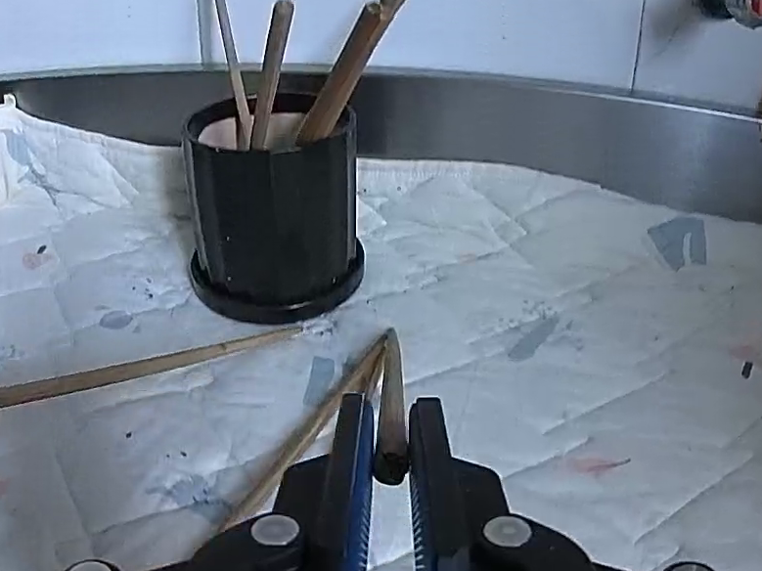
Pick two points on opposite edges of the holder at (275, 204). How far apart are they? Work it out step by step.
Actual size ≈ 9.7 cm
Edges: (192, 213), (355, 203)
Size in pixels = √((355 − 192)² + (213 − 203)²) = 163 px
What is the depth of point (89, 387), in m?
0.300
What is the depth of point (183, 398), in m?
0.299
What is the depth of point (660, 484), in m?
0.251
